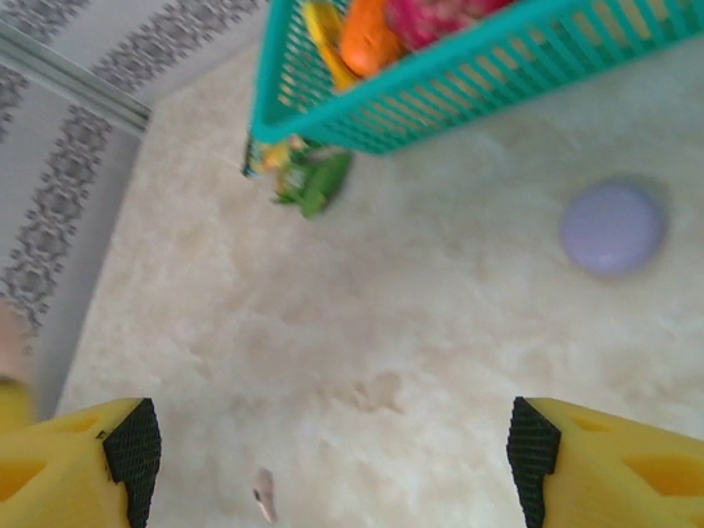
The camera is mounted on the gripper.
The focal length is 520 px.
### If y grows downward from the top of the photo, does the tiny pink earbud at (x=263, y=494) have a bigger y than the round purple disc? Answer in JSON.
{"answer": "yes"}

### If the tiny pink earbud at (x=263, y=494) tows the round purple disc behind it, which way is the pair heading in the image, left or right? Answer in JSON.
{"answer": "left"}

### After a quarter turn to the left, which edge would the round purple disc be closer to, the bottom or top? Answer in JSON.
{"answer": "top"}

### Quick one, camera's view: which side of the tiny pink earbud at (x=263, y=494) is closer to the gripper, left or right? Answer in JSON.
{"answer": "right"}

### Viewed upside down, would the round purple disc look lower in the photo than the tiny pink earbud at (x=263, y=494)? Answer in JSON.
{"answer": "yes"}

